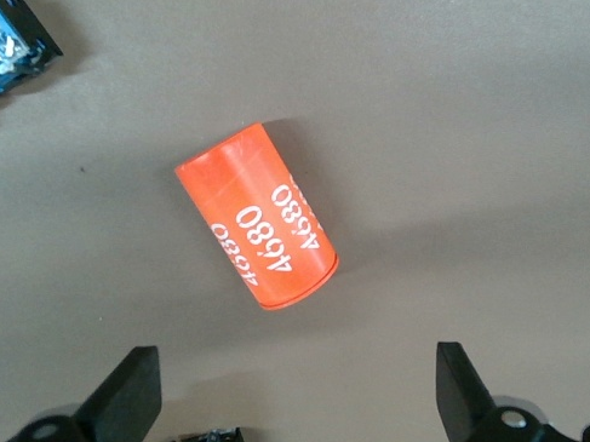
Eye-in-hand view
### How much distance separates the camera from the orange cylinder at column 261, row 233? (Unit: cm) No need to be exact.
21

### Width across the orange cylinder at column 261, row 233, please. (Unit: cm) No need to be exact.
5

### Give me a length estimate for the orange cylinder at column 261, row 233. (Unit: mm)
81

